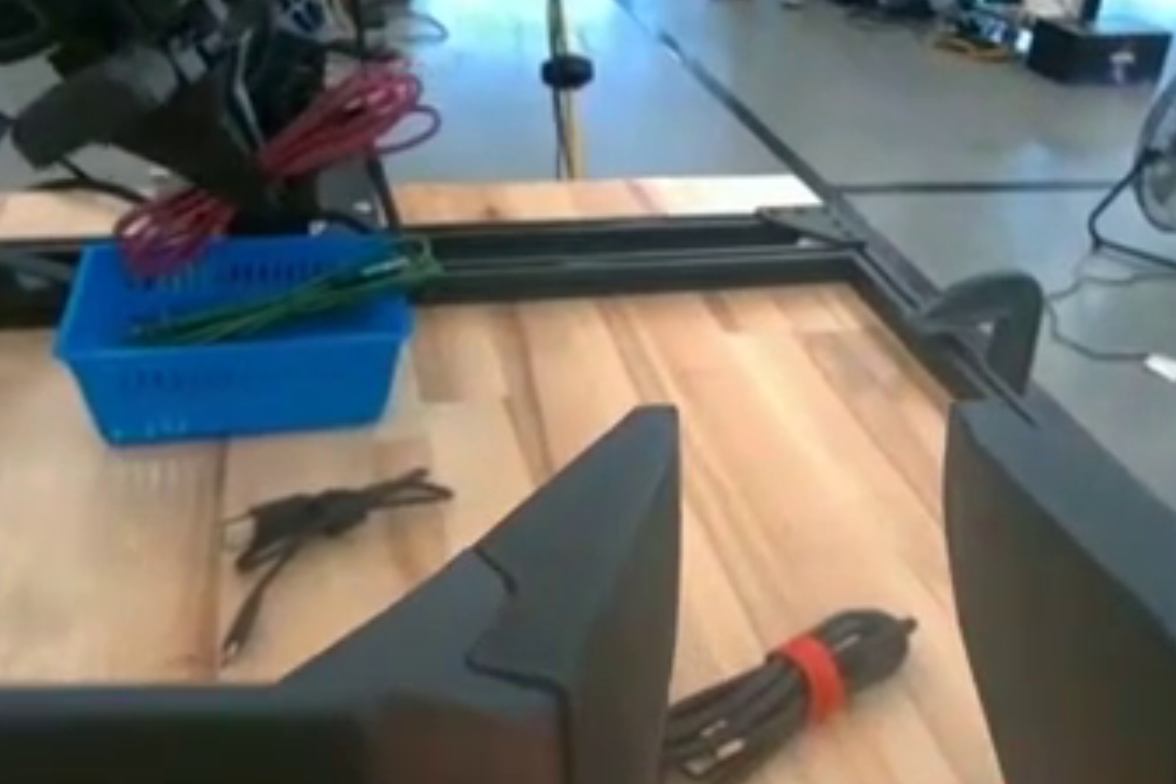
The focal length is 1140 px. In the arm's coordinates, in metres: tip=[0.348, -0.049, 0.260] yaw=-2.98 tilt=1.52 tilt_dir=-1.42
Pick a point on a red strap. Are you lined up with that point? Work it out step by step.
Red strap: pixel (806, 652)
Spot straight below the gripper: below the picture
Gap right in the picture ≈ 0.052 m
Gap up in the picture ≈ 0.240 m
Picture right, in the arm's axes = (cos(yaw), sin(yaw)) = (cos(-2.98), sin(-2.98)) = (-0.987, -0.161)
Picture up, in the arm's axes = (-sin(yaw), cos(yaw)) = (0.161, -0.987)
Move = gap right * picture right + gap up * picture up = 0.052 * (-0.987, -0.161) + 0.240 * (0.161, -0.987) = (-0.013, -0.245) m
Target = tip + move = (0.348, -0.049) + (-0.013, -0.245) = (0.335, -0.294) m
Length of the move = sqrt((-0.013)^2 + (-0.245)^2) = 0.245 m
Lined up (within 0.02 m)? 0.245 >= 0.02, so no
